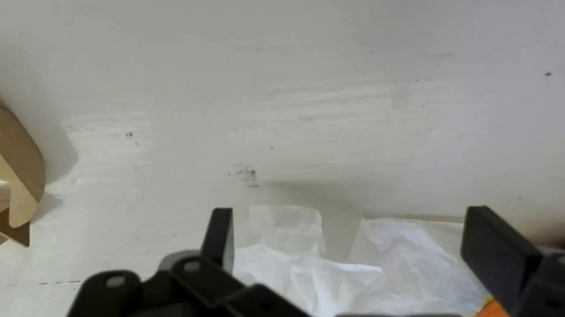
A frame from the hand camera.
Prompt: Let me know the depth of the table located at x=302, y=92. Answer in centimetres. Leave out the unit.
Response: 19.9

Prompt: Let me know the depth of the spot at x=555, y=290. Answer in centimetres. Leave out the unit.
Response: 9.7

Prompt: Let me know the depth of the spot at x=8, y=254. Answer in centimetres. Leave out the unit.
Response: 25.9

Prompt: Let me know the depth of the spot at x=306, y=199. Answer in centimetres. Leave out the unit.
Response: 23.1

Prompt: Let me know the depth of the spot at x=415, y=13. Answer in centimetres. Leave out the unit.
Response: 18.0

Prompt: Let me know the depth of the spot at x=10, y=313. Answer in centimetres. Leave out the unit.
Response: 28.8

